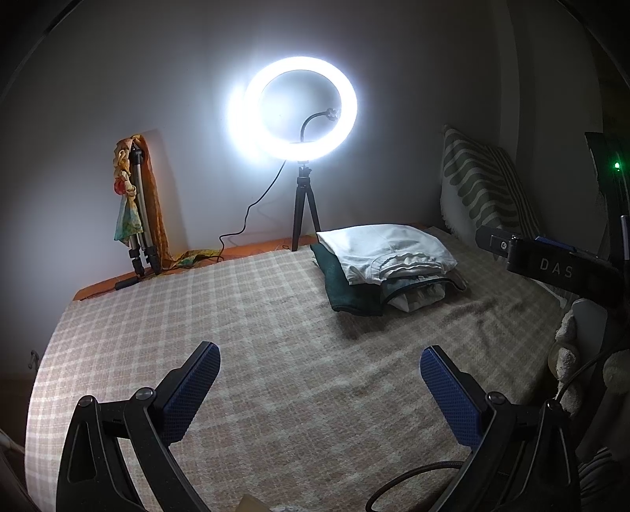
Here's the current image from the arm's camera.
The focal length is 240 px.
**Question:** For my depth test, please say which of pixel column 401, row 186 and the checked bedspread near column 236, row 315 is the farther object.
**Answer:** pixel column 401, row 186

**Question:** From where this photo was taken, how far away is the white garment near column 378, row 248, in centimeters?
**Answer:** 46.9 cm

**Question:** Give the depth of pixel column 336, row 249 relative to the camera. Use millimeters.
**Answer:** 438 mm

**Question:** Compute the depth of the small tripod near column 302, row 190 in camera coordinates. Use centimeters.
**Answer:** 57.3 cm

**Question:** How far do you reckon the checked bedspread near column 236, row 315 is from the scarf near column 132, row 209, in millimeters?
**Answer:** 345 mm

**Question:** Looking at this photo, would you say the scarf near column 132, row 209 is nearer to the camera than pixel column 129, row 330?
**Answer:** no

